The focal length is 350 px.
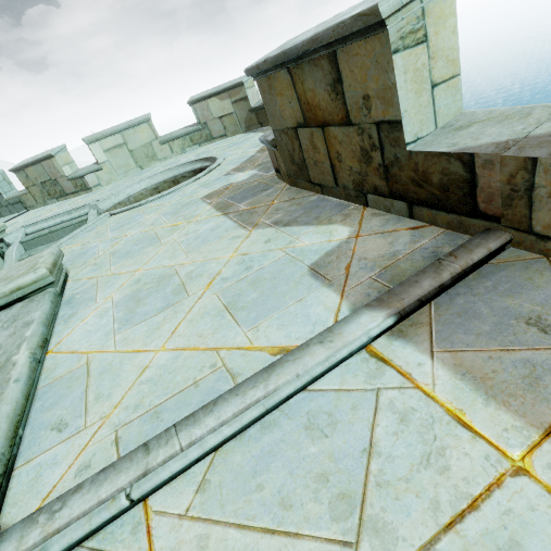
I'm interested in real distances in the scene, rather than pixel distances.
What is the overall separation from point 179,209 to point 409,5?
432 centimetres

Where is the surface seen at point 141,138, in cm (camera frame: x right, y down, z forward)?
(-449, -461, 1188)

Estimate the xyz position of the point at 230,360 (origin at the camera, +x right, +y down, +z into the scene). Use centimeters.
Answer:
(-26, 51, 210)

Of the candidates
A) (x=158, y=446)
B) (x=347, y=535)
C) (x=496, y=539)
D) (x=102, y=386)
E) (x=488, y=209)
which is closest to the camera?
(x=496, y=539)

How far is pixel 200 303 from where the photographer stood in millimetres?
2808

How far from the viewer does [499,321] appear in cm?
164

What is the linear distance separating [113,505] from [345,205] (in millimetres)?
2942

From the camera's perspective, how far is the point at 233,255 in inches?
133

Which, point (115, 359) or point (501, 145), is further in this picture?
point (115, 359)

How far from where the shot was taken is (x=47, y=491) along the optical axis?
1752mm

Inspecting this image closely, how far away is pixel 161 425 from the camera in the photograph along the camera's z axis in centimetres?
185

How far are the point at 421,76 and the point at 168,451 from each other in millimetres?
2672

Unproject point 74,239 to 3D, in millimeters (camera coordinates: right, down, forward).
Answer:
(-3605, -646, 6396)

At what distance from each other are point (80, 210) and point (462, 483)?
10.1 metres

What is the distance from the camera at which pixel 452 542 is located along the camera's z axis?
3.38 feet

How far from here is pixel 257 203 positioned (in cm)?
453

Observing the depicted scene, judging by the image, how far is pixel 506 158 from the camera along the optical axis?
5.97 feet

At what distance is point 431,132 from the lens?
2487mm

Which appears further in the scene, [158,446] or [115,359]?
[115,359]

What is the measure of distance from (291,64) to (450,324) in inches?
108

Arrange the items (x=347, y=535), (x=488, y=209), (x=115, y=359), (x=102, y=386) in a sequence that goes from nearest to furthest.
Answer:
(x=347, y=535)
(x=488, y=209)
(x=102, y=386)
(x=115, y=359)

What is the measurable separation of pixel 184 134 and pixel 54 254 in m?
8.91

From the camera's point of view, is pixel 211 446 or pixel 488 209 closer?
pixel 211 446
